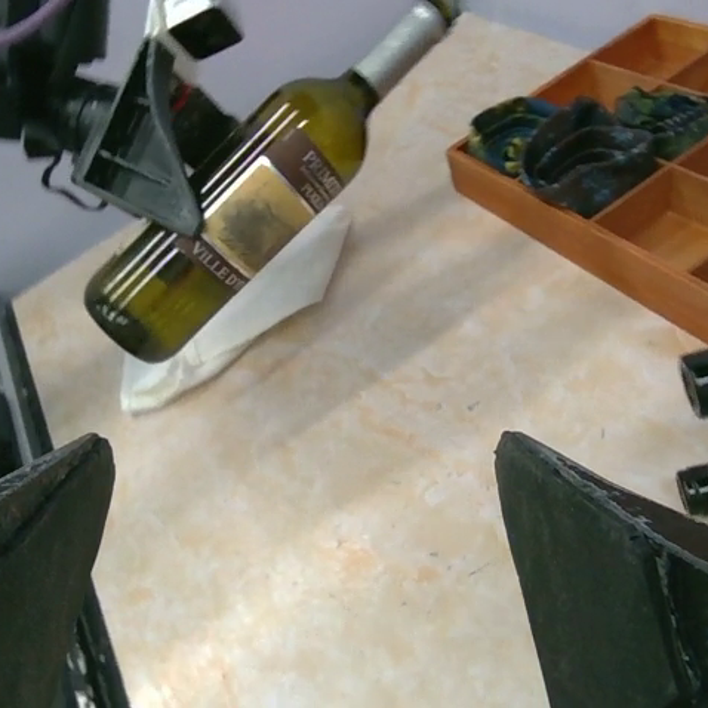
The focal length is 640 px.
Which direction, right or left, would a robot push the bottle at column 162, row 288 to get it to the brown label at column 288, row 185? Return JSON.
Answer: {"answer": "right"}
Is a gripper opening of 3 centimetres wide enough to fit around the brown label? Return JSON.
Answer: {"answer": false}
